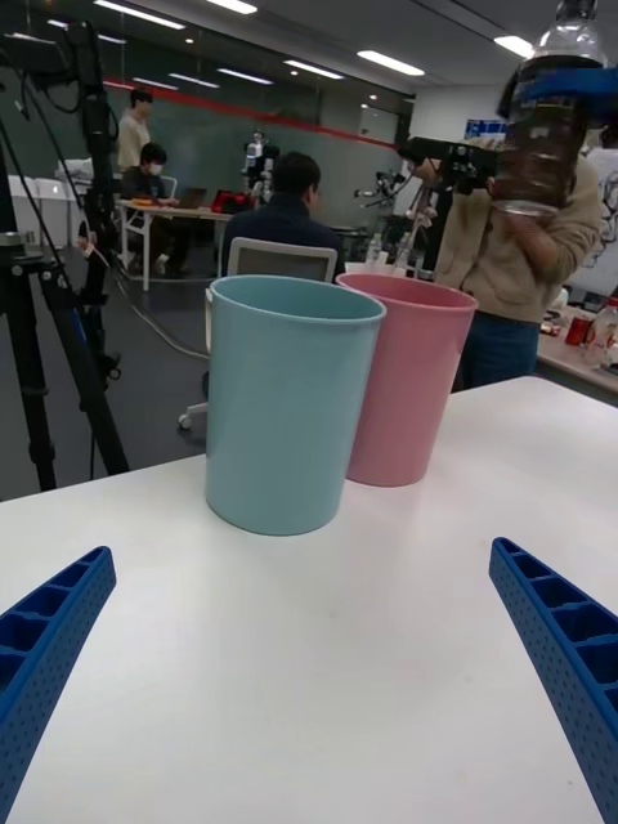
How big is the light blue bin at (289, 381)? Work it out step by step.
True span ≈ 25.2 cm
Edge pixels: (244, 528), (303, 280)
Span in pixels = √((303 - 244)² + (528 - 280)²) = 255 px
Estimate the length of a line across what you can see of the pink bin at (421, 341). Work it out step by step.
True span ≈ 24.0 cm
Edge pixels: (407, 280), (407, 483)
Span in pixels = 483 - 280 = 203 px
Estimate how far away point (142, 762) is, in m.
0.275
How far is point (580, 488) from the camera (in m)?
0.651
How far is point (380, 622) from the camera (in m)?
0.395
